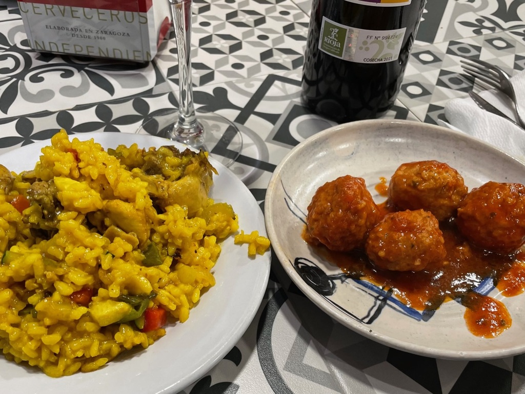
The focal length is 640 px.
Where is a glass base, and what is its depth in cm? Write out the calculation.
Pixel: (206, 140)
Edges: (145, 121), (241, 145)
Apparent size = √((241 − 145)² + (145 − 121)²) = 99 px
Actual size ≈ 6.7 cm
Depth = focal length × actual size ÷ apparent size = 640 × 6.7 ÷ 99 = 43.3 cm
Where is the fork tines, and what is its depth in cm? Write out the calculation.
Pixel: (478, 73)
Edges: (459, 60), (499, 84)
Apparent size = √((499 − 459)² + (84 − 60)²) = 47 px
Actual size ≈ 3.6 cm
Depth = focal length × actual size ÷ apparent size = 640 × 3.6 ÷ 47 = 49.0 cm
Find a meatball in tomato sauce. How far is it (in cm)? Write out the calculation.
Pixel: (427, 189)
Edges: (389, 184), (466, 192)
Apparent size = √((466 − 389)² + (192 − 184)²) = 77 px
Actual size ≈ 4.3 cm
Depth = focal length × actual size ÷ apparent size = 640 × 4.3 ÷ 77 = 35.7 cm
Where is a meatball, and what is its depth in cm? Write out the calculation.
Pixel: (406, 241)
Edges: (365, 247), (442, 237)
Apparent size = √((442 − 365)² + (247 − 237)²) = 78 px
Actual size ≈ 4.0 cm
Depth = focal length × actual size ÷ apparent size = 640 × 4.0 ÷ 78 = 32.8 cm
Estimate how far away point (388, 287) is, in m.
0.33
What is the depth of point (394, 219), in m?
0.33
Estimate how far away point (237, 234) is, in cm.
32.7
